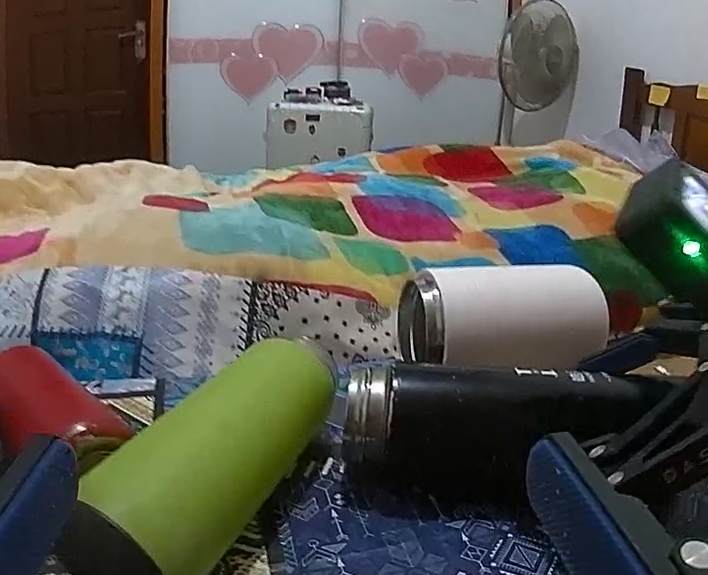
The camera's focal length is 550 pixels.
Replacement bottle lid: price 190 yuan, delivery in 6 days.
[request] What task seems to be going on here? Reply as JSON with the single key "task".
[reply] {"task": "handling bottles or tumblers on a bed with a gripper"}
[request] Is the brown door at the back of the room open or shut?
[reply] Shut
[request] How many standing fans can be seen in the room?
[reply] One
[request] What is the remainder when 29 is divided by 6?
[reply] Five
[request] Find the distance between the red cup at column 47, row 403 and the camera. I need it in meters.
[reply] About 0.231 meters from the camera.
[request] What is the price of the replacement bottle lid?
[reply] The replacement bottle lid costs 190 yuan.
